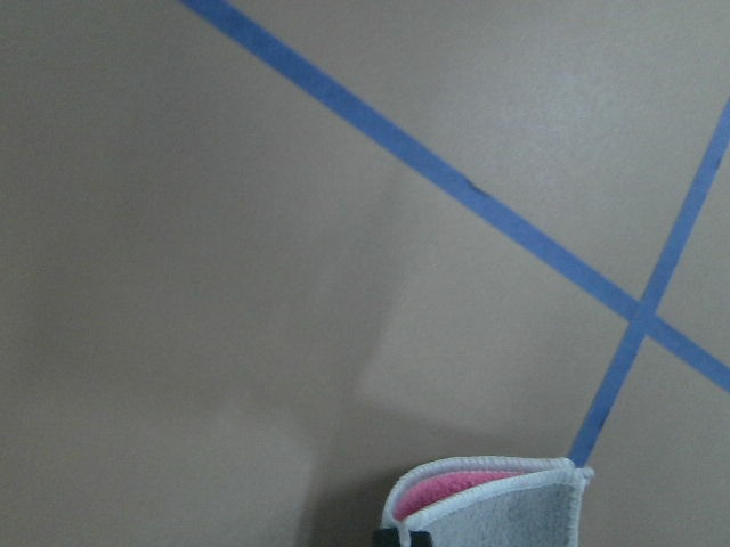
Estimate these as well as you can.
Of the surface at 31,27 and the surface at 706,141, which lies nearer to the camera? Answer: surface at 31,27
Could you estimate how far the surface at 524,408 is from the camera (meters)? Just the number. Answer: 0.219
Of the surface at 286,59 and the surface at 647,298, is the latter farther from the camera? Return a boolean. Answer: True
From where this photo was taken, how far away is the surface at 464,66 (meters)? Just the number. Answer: 0.215
